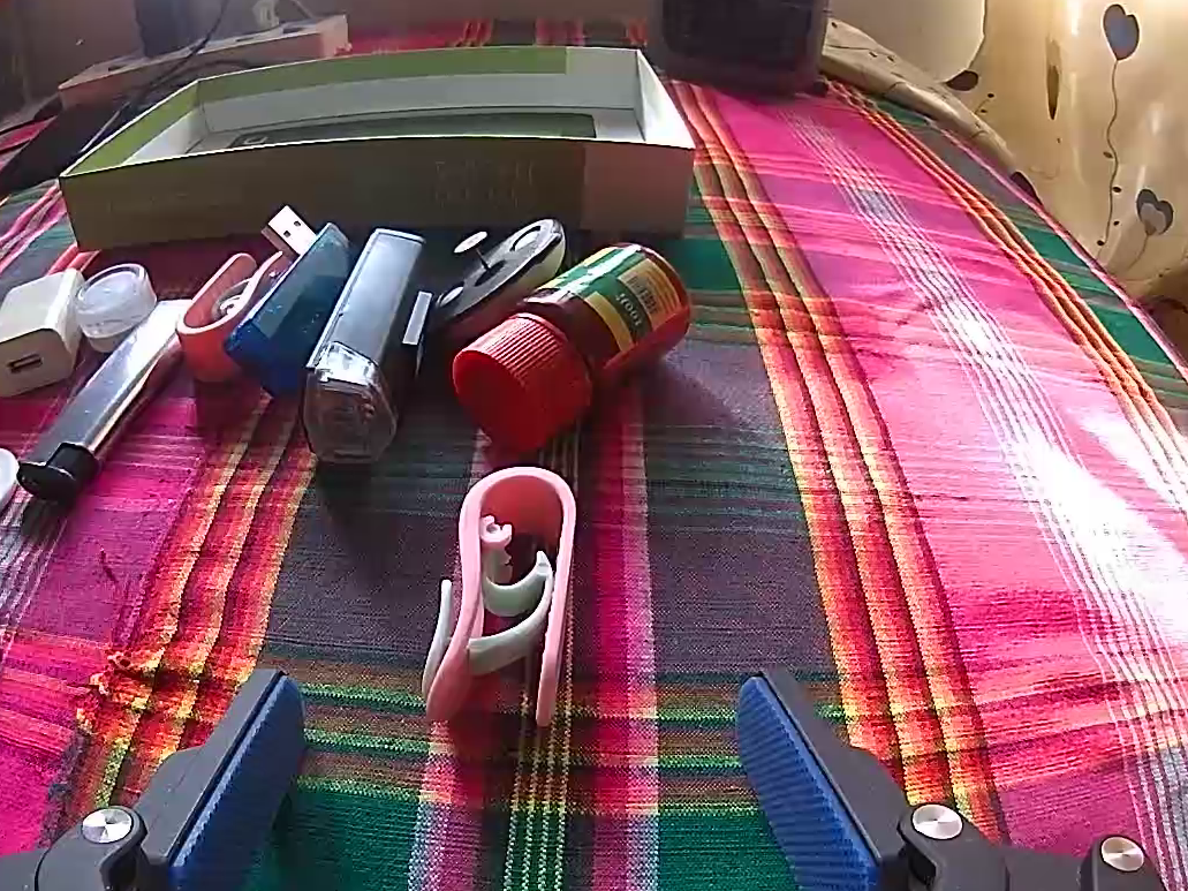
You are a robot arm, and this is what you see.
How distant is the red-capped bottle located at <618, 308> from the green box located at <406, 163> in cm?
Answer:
11.2 cm
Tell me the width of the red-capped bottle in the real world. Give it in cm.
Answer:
2.7 cm
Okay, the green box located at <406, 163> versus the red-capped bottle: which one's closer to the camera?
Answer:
The red-capped bottle
